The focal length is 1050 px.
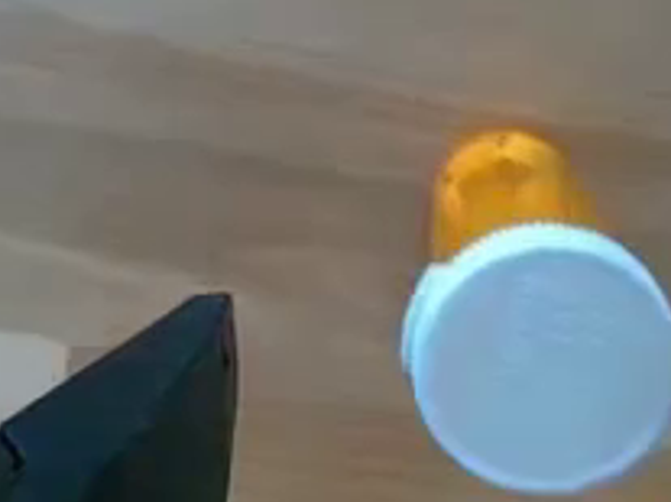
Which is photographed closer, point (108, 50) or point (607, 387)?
point (607, 387)

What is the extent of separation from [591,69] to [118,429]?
105 millimetres

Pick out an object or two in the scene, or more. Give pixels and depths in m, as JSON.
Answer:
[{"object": "white cap", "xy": [533, 341], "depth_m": 0.106}]

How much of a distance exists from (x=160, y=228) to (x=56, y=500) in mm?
107

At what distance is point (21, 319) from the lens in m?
0.178

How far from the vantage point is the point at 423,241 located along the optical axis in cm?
16.8

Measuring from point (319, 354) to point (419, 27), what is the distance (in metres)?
0.056

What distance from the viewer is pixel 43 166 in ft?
0.557

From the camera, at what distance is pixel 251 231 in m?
0.170

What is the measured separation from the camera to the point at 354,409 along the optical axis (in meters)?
0.179

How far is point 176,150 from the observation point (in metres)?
0.167

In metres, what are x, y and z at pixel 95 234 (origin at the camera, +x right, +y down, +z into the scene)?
(-0.038, -0.003, 0.173)

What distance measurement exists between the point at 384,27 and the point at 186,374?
85 millimetres

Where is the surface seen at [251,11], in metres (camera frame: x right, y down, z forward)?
(-0.013, -0.037, 0.159)

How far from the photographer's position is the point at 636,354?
0.106 metres

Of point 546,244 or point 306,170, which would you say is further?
point 306,170

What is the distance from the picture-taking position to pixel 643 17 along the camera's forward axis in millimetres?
154
